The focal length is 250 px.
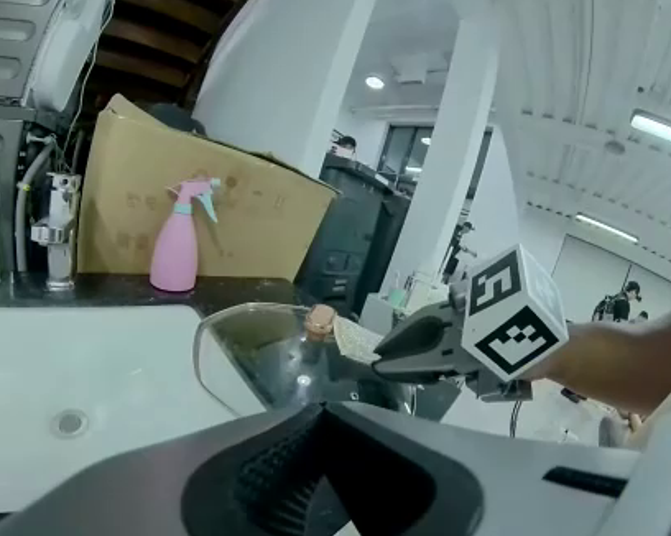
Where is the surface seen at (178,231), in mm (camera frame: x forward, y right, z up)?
(381, -269, 67)

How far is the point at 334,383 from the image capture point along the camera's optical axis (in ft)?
0.970

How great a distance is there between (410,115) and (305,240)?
5.671 meters

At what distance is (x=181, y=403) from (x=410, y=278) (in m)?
1.071

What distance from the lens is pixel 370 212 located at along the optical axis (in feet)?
4.559

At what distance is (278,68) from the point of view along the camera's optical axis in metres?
0.991

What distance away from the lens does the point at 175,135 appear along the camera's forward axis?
1.142 feet

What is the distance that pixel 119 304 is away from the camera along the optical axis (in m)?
0.301

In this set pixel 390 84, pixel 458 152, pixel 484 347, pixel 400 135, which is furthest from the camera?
pixel 400 135

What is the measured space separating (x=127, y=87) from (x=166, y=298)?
90.53 inches

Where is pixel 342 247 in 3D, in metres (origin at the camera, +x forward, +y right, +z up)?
(1.297, 0.039, 0.108)

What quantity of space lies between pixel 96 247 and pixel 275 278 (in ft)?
1.371

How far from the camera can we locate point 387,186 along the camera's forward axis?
1.309 metres

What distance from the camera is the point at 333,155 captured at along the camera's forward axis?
1.114 meters

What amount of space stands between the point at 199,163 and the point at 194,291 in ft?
0.783

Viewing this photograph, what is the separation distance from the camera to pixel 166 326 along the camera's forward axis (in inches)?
12.22

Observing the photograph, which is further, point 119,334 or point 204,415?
point 119,334

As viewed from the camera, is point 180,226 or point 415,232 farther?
point 415,232

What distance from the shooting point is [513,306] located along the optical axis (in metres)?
0.158

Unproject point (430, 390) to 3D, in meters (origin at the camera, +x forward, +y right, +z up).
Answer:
(0.346, 0.148, -0.186)

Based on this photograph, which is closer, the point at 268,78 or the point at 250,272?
the point at 250,272

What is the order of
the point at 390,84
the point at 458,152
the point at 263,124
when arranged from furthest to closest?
the point at 390,84 → the point at 458,152 → the point at 263,124

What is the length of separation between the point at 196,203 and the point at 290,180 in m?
0.212
